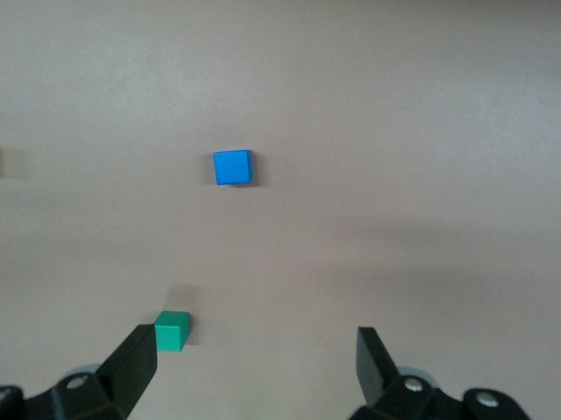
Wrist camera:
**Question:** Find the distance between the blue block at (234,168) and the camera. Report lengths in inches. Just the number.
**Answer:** 20.1

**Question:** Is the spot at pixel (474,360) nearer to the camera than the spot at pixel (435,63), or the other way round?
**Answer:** spot at pixel (435,63)

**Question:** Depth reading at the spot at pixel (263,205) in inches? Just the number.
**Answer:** 22.3

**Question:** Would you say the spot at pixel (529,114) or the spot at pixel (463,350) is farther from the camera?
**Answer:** spot at pixel (463,350)

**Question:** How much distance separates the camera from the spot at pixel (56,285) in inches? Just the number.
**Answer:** 23.9

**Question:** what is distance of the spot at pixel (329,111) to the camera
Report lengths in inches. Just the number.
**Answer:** 21.0

